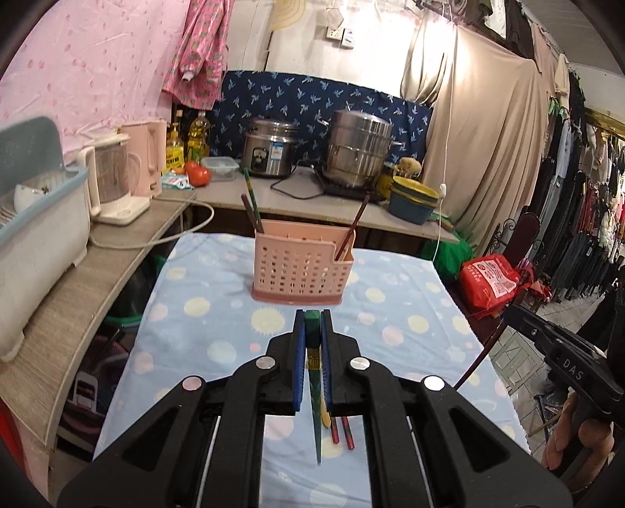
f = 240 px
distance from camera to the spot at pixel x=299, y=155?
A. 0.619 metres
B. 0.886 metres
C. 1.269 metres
C.
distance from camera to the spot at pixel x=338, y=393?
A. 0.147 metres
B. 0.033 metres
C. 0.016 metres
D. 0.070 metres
D.
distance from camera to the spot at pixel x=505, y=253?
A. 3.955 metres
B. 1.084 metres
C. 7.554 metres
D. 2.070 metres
B.
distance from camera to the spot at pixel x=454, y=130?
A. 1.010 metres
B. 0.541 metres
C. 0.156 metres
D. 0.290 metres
A.
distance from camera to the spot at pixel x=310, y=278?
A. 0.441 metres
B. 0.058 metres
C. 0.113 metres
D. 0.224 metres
A.
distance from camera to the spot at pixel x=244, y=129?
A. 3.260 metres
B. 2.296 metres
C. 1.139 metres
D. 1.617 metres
C.
